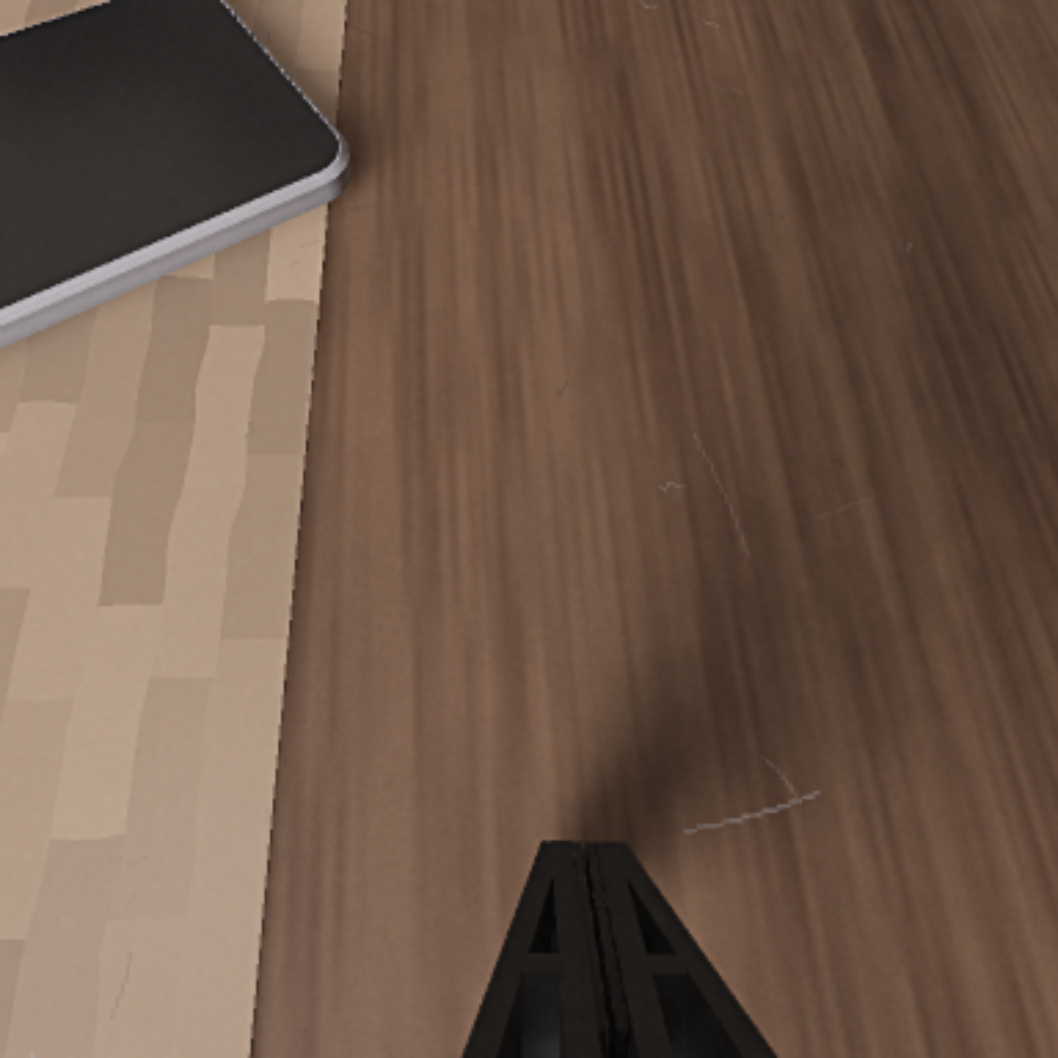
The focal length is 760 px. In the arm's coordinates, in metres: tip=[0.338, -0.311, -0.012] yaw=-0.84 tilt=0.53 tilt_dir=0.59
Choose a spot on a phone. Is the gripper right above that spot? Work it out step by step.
Phone: pixel (45, 183)
Where the gripper would land: (577, 878)
Gap right in the picture ≈ -0.108 m
Gap up in the picture ≈ 0.127 m
Picture right, in the arm's axes = (cos(yaw), sin(yaw)) = (cos(-0.84), sin(-0.84)) = (0.667, -0.745)
Picture up, in the arm's axes = (-sin(yaw), cos(yaw)) = (0.745, 0.667)
Move = gap right * picture right + gap up * picture up = -0.108 * (0.667, -0.745) + 0.127 * (0.745, 0.667) = (0.023, 0.165) m
Goal = tip + move = (0.338, -0.311) + (0.023, 0.165) = (0.361, -0.146) m
Length of the move = sqrt(0.023^2 + 0.165^2) = 0.167 m
Lined up (within 0.02 m)? 0.167 >= 0.02, so no
